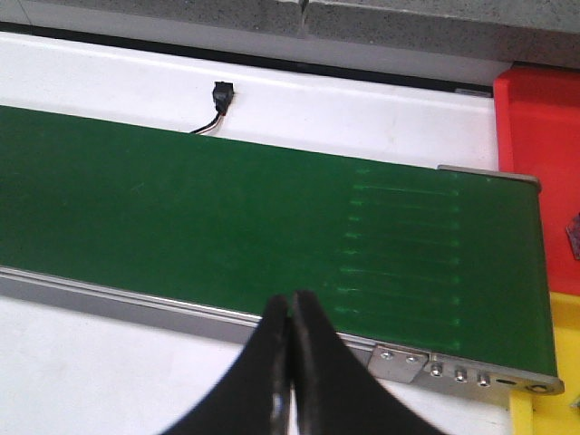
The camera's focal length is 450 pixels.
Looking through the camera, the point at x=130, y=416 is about 32.7 cm away.
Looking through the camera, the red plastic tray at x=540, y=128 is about 46.8 cm away.
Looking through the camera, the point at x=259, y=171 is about 36.0 cm away.
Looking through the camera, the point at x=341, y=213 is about 33.7 cm away.
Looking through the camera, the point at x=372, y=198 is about 34.3 cm away.
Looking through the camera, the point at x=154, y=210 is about 34.4 cm away.
